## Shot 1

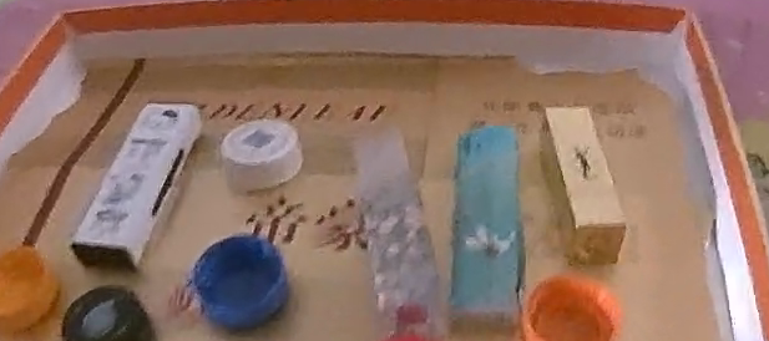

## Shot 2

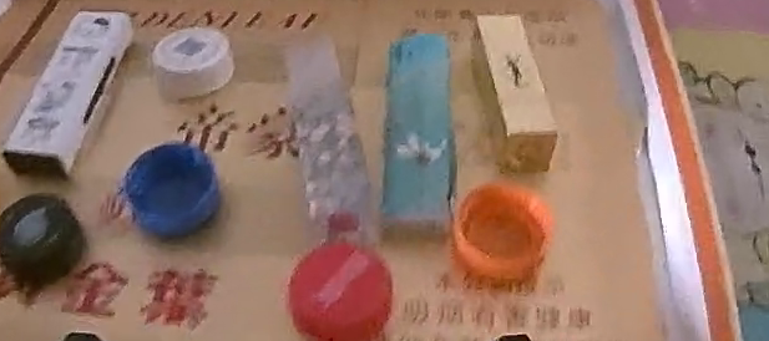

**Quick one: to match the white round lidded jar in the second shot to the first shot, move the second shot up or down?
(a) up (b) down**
b

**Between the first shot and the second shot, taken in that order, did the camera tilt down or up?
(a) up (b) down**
b

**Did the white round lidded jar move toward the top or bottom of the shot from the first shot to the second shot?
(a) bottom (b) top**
b

